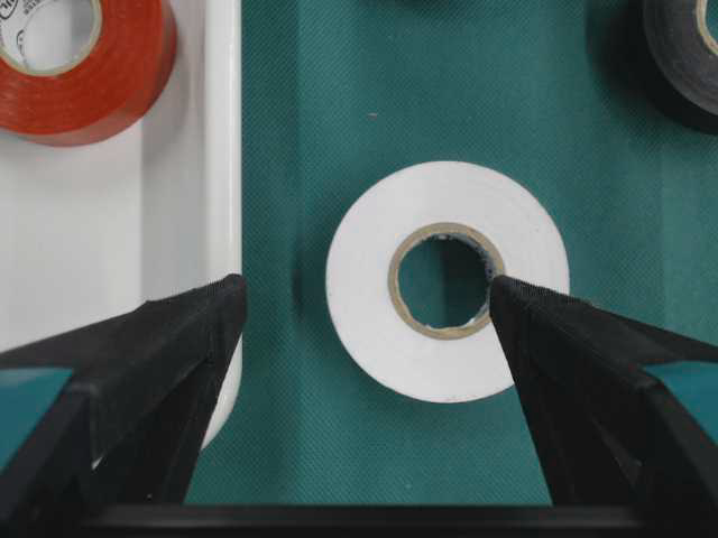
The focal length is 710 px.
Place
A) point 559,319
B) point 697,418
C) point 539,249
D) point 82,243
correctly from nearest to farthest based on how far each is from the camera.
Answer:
1. point 697,418
2. point 559,319
3. point 539,249
4. point 82,243

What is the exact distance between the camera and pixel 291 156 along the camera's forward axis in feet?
0.791

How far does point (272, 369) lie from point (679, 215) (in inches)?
5.68

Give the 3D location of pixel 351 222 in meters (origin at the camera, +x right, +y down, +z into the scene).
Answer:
(0.001, -0.013, 0.221)

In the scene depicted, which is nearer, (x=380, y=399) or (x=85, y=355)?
(x=85, y=355)

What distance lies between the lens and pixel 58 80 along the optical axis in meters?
0.225

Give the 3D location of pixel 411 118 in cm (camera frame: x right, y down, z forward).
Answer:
(2.1, -5.0, 24.1)

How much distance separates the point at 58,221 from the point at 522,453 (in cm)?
17.2

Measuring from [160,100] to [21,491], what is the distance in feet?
0.611

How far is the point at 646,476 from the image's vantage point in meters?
0.093

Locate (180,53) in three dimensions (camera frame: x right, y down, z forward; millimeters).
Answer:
(-57, -72, 243)

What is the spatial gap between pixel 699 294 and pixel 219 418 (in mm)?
159

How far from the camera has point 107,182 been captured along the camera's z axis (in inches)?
9.50

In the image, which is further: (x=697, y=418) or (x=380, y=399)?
(x=380, y=399)

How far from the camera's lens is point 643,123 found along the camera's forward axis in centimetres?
23.9

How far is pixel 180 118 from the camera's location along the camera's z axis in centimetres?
24.2

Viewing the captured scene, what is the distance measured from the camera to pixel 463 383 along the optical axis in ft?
0.713

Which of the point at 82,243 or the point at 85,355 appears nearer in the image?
the point at 85,355

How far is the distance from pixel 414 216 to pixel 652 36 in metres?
0.094

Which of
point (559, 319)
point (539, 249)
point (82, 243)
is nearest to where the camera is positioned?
point (559, 319)

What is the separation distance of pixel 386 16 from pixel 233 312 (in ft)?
0.441

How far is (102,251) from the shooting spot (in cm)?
24.0

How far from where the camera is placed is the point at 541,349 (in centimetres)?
13.3
